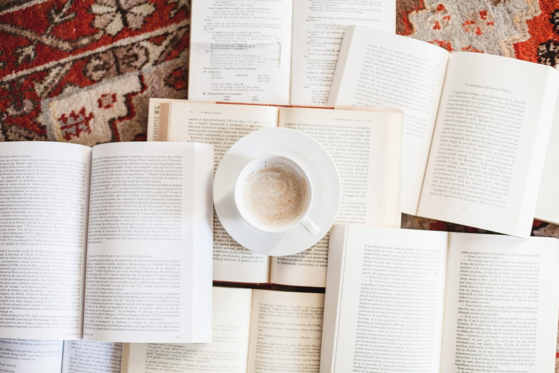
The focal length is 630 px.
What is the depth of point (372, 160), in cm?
70.8
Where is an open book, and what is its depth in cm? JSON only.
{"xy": [342, 141], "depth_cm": 71.1}
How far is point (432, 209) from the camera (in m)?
0.72
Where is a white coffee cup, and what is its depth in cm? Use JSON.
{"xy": [251, 215], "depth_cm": 66.8}
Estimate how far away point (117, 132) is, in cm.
76.1
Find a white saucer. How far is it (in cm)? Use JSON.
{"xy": [303, 157], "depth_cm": 67.9}
